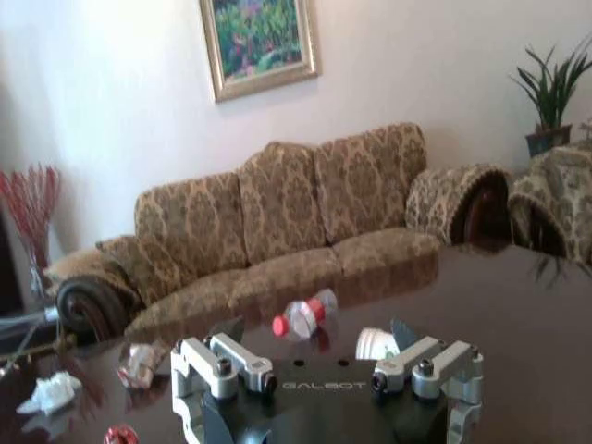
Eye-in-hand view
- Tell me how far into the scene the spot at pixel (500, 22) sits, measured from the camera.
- The spot at pixel (500, 22) sits about 2.20m away.
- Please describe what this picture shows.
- The picture shows a robotic gripper above a dark, glossy table holding a bottle and several crumpled items, with a patterned sofa, a framed painting and plants in the background.
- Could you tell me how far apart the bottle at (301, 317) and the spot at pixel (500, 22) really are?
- My estimate is 2.50m.
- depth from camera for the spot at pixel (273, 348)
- Maybe 0.65m.
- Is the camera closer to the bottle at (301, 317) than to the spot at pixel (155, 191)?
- Yep
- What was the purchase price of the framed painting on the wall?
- The price of the painting cannot be determined from the photograph.
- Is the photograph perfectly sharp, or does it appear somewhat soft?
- The photograph appears somewhat soft, with limited fine detail.
